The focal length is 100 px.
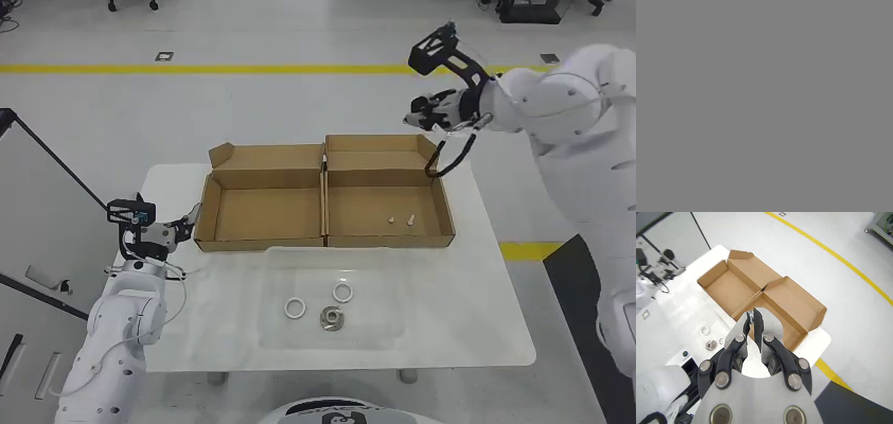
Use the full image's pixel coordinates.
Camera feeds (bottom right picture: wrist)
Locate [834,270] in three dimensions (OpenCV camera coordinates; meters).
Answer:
(1.185, -0.690, 1.403)

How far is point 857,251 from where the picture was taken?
1478 millimetres

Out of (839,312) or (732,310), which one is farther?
(839,312)

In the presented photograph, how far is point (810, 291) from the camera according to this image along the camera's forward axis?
1.34 metres

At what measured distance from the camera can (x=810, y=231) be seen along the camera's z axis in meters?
1.62

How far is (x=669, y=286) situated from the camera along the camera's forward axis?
2.053 feet

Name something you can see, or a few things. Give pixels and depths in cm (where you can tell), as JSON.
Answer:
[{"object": "small screw", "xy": [751, 318]}, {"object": "metal flanged nut", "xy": [710, 345], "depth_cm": 49.6}]

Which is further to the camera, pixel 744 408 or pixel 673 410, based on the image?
pixel 673 410

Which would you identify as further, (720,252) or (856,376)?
(856,376)

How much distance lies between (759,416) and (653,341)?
6.197 ft

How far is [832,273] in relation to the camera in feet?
4.57

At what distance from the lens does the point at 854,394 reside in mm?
699

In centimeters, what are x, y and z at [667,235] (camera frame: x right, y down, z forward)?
(-64.5, -56.5, 62.3)

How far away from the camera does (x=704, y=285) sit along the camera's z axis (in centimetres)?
58.9

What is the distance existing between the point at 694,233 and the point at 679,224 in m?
0.12

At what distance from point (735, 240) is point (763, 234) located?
510 millimetres

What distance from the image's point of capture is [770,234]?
1633 millimetres

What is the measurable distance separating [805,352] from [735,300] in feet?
1.61
